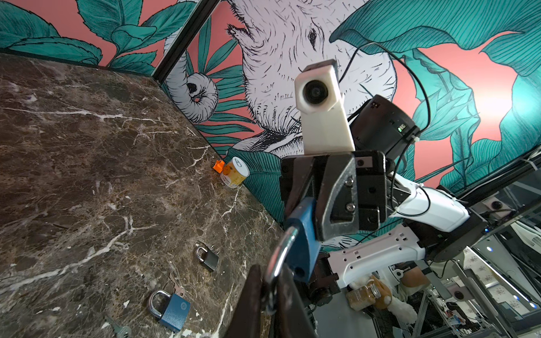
Query: Say which is nearer to the lens: the blue padlock seen at (302, 235) or the surface at (62, 232).
Result: blue padlock seen at (302, 235)
Query: I'd like to know the distance between the surface at (140, 68) and the blue padlock seen at (302, 235). (Unit: cm)
Result: 79.3
Query: Would you say the surface at (182, 324) is behind the surface at (363, 283), depth-wise, from the camera's view? Yes or no?
Result: No
Query: For my depth test, please say which of the surface at (140, 68) and the surface at (153, 8) is the farther object.
Result: surface at (140, 68)
Query: Looking at this photo, is the surface at (450, 93) or the surface at (346, 208) farther from where the picture was taken?
Result: surface at (450, 93)
Query: The surface at (363, 283) is how far from the surface at (62, 232)? (Unit: cm)
Result: 92.2
Query: What distance is there between the surface at (182, 324) and the surface at (346, 208)? (Unit: cm)
Result: 29.6
